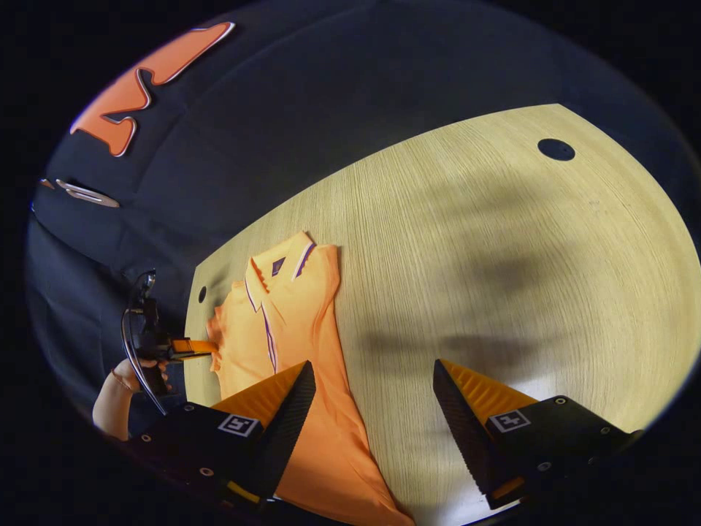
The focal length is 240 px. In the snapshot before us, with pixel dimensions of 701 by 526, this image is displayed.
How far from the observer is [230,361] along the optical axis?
0.377 m

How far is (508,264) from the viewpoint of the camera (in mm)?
187

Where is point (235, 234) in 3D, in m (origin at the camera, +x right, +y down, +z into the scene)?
(-0.311, -0.087, 0.578)

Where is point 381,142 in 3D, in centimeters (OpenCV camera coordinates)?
(5.1, -24.0, 36.1)

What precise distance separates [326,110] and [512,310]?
1.214 feet

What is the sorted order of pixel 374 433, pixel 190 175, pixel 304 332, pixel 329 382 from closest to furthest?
pixel 374 433, pixel 329 382, pixel 304 332, pixel 190 175

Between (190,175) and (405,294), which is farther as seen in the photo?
(190,175)

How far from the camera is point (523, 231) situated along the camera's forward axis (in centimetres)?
18.9

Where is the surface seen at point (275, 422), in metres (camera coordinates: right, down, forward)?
(-0.034, 0.077, 0.076)

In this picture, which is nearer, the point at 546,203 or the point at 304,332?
the point at 546,203

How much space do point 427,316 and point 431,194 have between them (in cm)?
17.3

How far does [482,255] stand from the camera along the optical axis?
207 millimetres

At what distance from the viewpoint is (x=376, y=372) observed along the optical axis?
0.215 m

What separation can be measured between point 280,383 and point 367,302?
0.528 ft

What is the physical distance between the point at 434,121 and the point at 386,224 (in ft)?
0.768

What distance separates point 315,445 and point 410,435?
11.8 cm

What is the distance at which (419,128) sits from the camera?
1.079ft

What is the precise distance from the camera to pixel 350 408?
8.17 inches

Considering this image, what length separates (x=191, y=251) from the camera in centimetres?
62.4

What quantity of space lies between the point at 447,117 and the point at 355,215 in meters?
0.255

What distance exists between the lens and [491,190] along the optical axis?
0.754 feet

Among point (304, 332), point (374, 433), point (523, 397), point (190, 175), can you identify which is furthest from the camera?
point (190, 175)

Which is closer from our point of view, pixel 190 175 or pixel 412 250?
pixel 412 250
